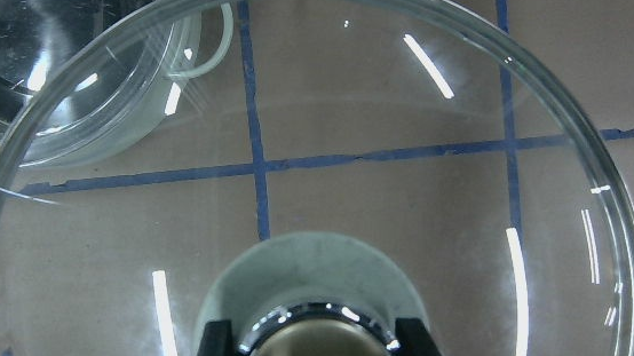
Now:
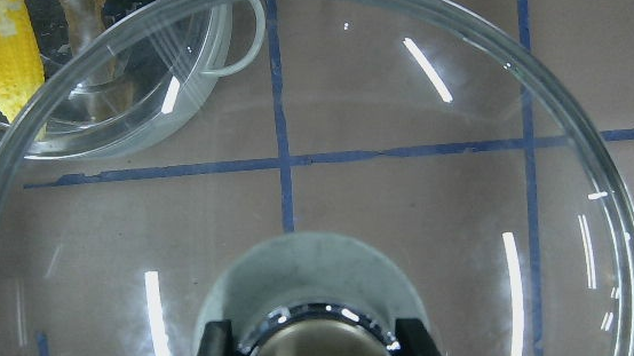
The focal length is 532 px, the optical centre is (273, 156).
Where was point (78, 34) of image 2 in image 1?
[38, 37]
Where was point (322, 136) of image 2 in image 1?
[297, 141]
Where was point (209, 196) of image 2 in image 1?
[181, 204]
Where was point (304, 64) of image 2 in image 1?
[278, 66]
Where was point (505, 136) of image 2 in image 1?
[486, 138]
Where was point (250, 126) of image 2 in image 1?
[222, 131]
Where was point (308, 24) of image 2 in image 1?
[281, 24]
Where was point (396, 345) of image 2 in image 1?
moved
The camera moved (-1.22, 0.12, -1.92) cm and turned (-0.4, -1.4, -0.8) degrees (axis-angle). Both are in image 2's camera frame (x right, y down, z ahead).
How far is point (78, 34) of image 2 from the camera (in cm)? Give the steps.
Match in image 1: (38, 37)
Lens distortion: small
Corrected for the turn = (38, 37) rotated by (0.4, 1.4, 0.8) degrees = (55, 31)
Disparity in x = 55 - 78 = -23 px
Pixels from centre = 55 - 273 = -218 px
Depth = (focal length * move right - pixels from centre * move ahead) / disparity = (532 * (-1.22) - (-218) * (-1.92)) / (-23) = (-649.04 - 418.56) / (-23) = -1067.6 / (-23) = 46.4 cm
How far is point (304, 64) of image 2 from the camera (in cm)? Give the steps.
Match in image 1: (278, 66)
Lens distortion: small
Corrected for the turn = (278, 66) rotated by (0.4, 1.4, 0.8) degrees = (292, 62)
Disparity in x = 292 - 304 = -12 px
Pixels from centre = 292 - 273 = 19 px
Depth = (focal length * move right - pixels from centre * move ahead) / disparity = (532 * (-1.22) - 19 * (-1.92)) / (-12) = (-649.04 - (-36.48)) / (-12) = -612.56 / (-12) = 51.0 cm
